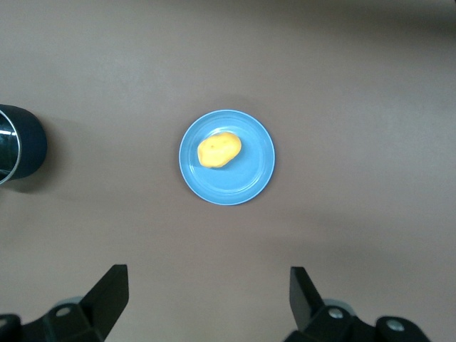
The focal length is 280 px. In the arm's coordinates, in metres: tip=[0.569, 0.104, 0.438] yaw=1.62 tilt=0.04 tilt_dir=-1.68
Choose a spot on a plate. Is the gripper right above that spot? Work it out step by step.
Plate: pixel (231, 184)
Spot straight below the gripper: (231, 177)
Offset right in the image ≈ 0.001 m
Offset up in the image ≈ -0.015 m
Image right, in the arm's axes = (cos(yaw), sin(yaw)) = (cos(1.62), sin(1.62)) = (-0.049, 0.999)
Image up, in the arm's axes = (-sin(yaw), cos(yaw)) = (-0.999, -0.049)
Move = offset right × image right + offset up × image up = 0.001 × (-0.049, 0.999) + (-0.015) × (-0.999, -0.049) = (0.015, 0.002) m
Target = tip + move = (0.569, 0.104) + (0.015, 0.002) = (0.584, 0.106) m
Length of the move = √(0.015² + 0.002²) = 0.015 m
Lined up (within 0.02 m)? 0.015 < 0.02, so yes
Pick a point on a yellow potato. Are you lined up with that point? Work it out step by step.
Yellow potato: pixel (219, 149)
Spot straight below the gripper: (231, 177)
Offset right in the image ≈ -0.022 m
Offset up in the image ≈ 0.063 m
Image right, in the arm's axes = (cos(yaw), sin(yaw)) = (cos(1.62), sin(1.62)) = (-0.049, 0.999)
Image up, in the arm's axes = (-sin(yaw), cos(yaw)) = (-0.999, -0.049)
Move = offset right × image right + offset up × image up = -0.022 × (-0.049, 0.999) + 0.063 × (-0.999, -0.049) = (-0.062, -0.025) m
Target = tip + move = (0.569, 0.104) + (-0.062, -0.025) = (0.507, 0.079) m
Length of the move = √((-0.062)² + (-0.025)²) = 0.067 m
Lined up (within 0.02 m)? 0.067 ≥ 0.02, so no
